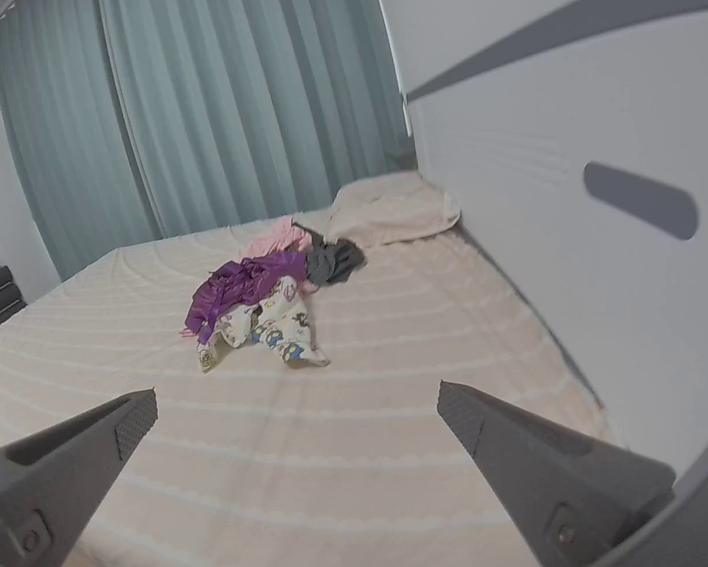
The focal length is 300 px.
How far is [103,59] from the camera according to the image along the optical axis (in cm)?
119.8

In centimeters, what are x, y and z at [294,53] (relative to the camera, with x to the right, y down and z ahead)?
(-27.5, -124.4, 131.9)

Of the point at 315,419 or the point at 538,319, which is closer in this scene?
the point at 315,419

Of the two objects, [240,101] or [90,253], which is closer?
[240,101]

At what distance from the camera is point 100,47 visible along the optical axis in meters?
1.151

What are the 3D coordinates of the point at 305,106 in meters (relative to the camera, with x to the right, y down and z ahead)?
(-0.239, -0.971, 1.464)

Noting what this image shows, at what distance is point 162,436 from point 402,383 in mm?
384

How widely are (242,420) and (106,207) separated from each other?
2.244m

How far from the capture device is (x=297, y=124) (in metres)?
1.510

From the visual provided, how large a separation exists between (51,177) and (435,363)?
2.957 meters

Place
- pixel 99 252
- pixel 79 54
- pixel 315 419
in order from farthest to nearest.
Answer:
pixel 99 252, pixel 79 54, pixel 315 419

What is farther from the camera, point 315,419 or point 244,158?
point 244,158

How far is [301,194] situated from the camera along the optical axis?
1704 mm

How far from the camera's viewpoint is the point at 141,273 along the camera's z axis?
107.1cm

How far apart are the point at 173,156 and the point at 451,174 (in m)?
1.685

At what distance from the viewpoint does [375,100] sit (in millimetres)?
1525

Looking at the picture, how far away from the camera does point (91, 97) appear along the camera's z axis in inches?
51.60

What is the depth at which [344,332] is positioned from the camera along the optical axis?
589 millimetres

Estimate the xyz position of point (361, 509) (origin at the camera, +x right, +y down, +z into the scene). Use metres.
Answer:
(0.019, 0.250, 0.300)

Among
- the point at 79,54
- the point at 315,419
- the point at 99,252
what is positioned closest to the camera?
the point at 315,419

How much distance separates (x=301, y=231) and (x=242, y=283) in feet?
0.713

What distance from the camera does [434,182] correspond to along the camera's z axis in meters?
1.084

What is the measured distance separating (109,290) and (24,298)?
6.838 feet
